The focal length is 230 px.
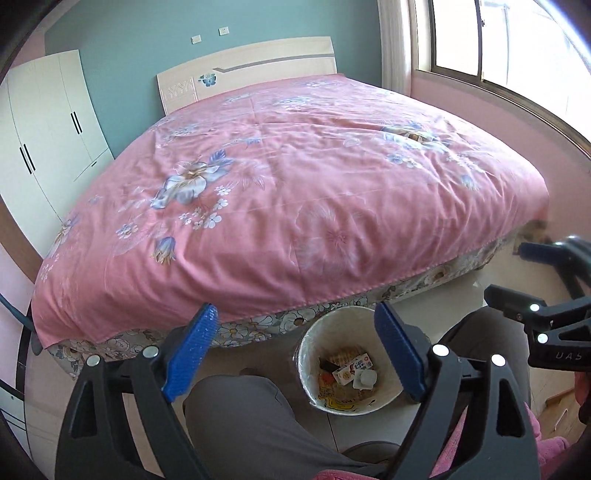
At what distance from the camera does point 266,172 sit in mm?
449

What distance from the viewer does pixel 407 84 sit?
5.109ft

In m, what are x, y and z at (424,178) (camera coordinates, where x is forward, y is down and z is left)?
(0.382, -0.130, -0.248)

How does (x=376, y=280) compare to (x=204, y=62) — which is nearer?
(x=376, y=280)

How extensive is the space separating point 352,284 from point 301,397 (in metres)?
0.47

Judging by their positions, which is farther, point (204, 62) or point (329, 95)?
point (204, 62)

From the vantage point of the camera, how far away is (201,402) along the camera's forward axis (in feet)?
0.77

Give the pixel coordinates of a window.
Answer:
[517, 44]

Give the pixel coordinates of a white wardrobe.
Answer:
(48,122)

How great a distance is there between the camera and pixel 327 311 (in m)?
0.50

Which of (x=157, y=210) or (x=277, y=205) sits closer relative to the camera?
(x=277, y=205)

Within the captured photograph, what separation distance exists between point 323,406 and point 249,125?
89.7 centimetres

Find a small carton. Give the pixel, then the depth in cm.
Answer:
(351, 367), 58.8 cm

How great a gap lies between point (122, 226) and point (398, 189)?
22.95 inches

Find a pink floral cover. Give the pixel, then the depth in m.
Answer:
(296,185), 0.392 m

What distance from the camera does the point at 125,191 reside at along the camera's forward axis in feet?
1.78

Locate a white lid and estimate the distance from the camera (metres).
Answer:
(366, 379), 0.554 metres

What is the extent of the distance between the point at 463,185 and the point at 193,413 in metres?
0.62

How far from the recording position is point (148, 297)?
1.034ft

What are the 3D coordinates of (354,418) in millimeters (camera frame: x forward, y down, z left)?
(529, 535, -174)

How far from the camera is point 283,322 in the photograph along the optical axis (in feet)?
1.51

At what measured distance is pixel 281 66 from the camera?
1687 mm

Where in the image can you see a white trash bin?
[308, 342]
